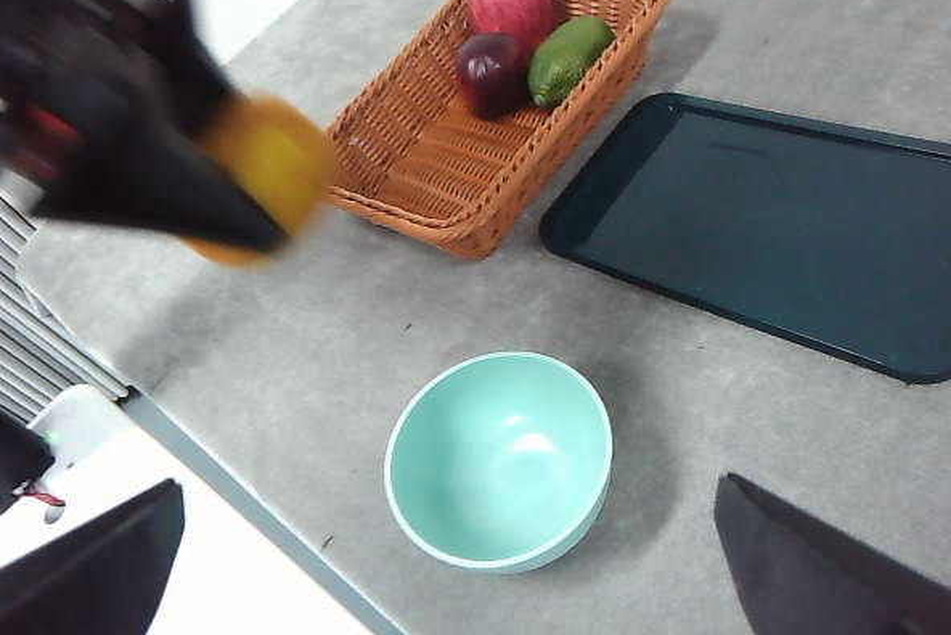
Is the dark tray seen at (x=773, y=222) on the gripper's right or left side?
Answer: Right.
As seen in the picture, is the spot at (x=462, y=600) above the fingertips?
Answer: No.
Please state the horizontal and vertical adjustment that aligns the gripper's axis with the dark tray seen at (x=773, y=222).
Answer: Right by 20.1 cm / down by 3.2 cm.
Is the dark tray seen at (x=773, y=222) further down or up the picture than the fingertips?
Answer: Up.
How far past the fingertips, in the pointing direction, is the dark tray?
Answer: 33.9 cm.
